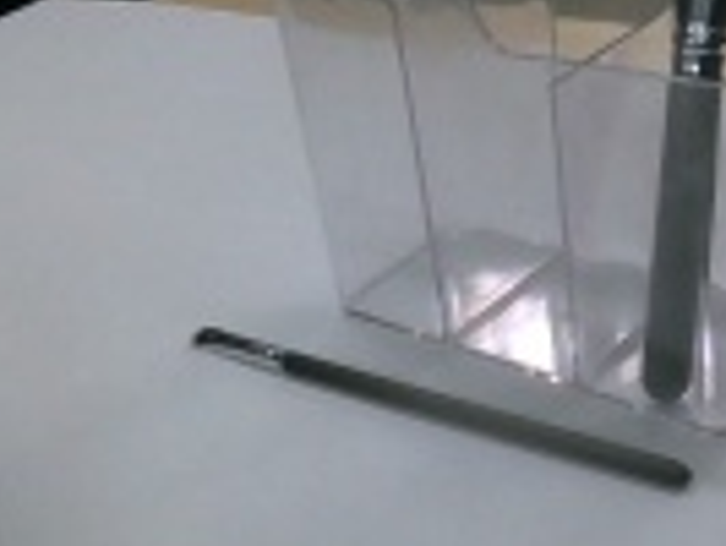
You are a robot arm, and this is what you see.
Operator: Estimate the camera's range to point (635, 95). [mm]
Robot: Estimated at 235 millimeters.
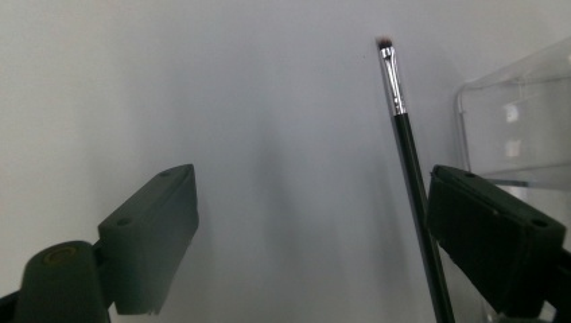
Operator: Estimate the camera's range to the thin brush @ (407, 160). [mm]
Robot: Estimated at 129 millimeters.
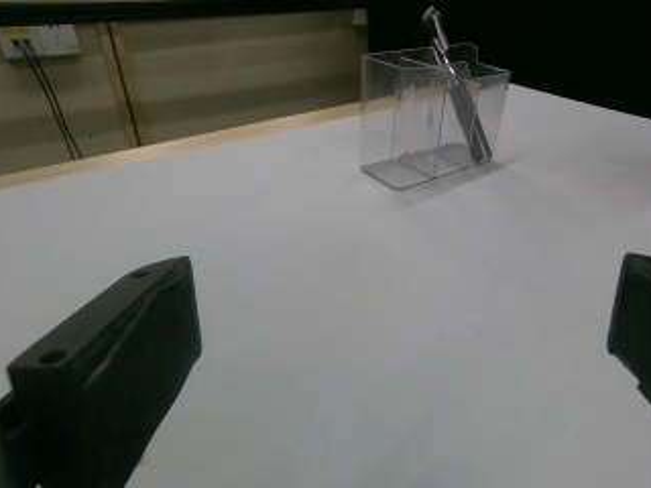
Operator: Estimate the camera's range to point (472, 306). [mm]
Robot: Estimated at 252 millimeters.
